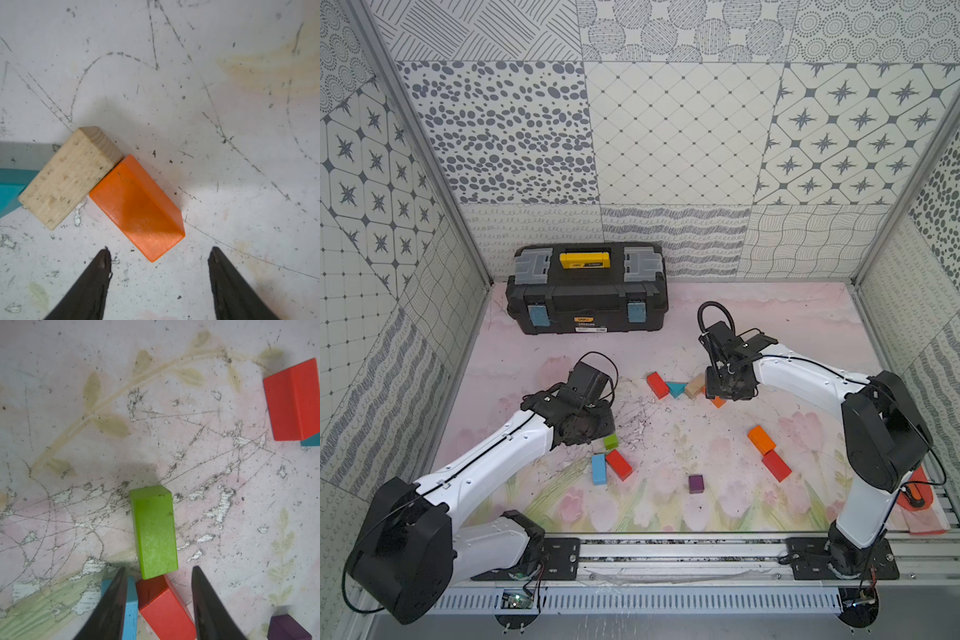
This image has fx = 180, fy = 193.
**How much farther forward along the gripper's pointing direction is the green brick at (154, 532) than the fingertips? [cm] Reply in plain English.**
Close to 4.0 centimetres.

